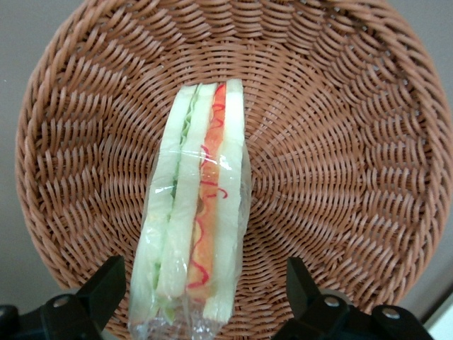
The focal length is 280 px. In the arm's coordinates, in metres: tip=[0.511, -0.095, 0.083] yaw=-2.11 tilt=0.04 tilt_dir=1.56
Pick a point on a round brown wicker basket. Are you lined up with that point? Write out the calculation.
Round brown wicker basket: pixel (348, 134)
Where the gripper would land: (208, 261)
Offset right in the image: about 0.105 m
Offset up in the image: about 0.071 m
Image right, in the arm's axes = (cos(yaw), sin(yaw)) = (cos(-2.11), sin(-2.11)) = (-0.513, -0.858)
Image up, in the arm's axes = (-sin(yaw), cos(yaw)) = (0.858, -0.513)
Move = offset right * image right + offset up * image up = 0.105 * (-0.513, -0.858) + 0.071 * (0.858, -0.513) = (0.007, -0.127) m
New position = tip + move = (0.511, -0.095) + (0.007, -0.127) = (0.518, -0.222) m
Distance to move = sqrt(0.007^2 + (-0.127)^2) = 0.127 m
Lined up (within 0.02 m)? 0.127 >= 0.02, so no
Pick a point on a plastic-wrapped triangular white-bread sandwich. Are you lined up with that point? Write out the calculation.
Plastic-wrapped triangular white-bread sandwich: pixel (187, 263)
Where the gripper would land: (208, 261)
Offset right in the image: about -0.005 m
Offset up in the image: about 0.018 m
Image right, in the arm's axes = (cos(yaw), sin(yaw)) = (cos(-2.11), sin(-2.11)) = (-0.513, -0.858)
Image up, in the arm's axes = (-sin(yaw), cos(yaw)) = (0.858, -0.513)
Move = offset right * image right + offset up * image up = -0.005 * (-0.513, -0.858) + 0.018 * (0.858, -0.513) = (0.018, -0.005) m
New position = tip + move = (0.511, -0.095) + (0.018, -0.005) = (0.529, -0.100) m
Distance to move = sqrt(0.018^2 + (-0.005)^2) = 0.019 m
Lined up (within 0.02 m)? 0.019 < 0.02, so yes
